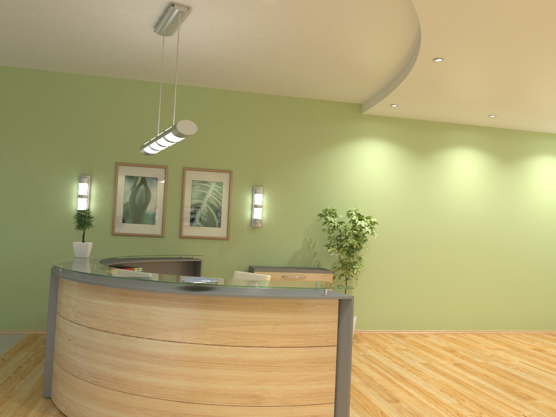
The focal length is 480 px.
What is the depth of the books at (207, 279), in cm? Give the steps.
Edges: (192, 278), (219, 279)
Physical size ≈ 18.6 cm
Size in pixels = sqrt((219 - 192)^2 + (279 - 278)^2) = 27 px
Distance from the camera = focal length * physical size / size in pixels = 480 * 18.6 / 27 = 330.7 cm
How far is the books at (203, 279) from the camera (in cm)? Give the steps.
Edges: (185, 279), (218, 279)
Physical size ≈ 23.4 cm
Size in pixels = 218 - 185 = 33 px
Distance from the camera = focal length * physical size / size in pixels = 480 * 23.4 / 33 = 340.4 cm
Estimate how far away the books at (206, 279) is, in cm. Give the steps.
Edges: (191, 279), (218, 279)
Physical size ≈ 18.8 cm
Size in pixels = 218 - 191 = 27 px
Distance from the camera = focal length * physical size / size in pixels = 480 * 18.8 / 27 = 334.2 cm
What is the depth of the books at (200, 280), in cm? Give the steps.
Edges: (181, 280), (219, 280)
Physical size ≈ 25.6 cm
Size in pixels = 219 - 181 = 38 px
Distance from the camera = focal length * physical size / size in pixels = 480 * 25.6 / 38 = 323.4 cm
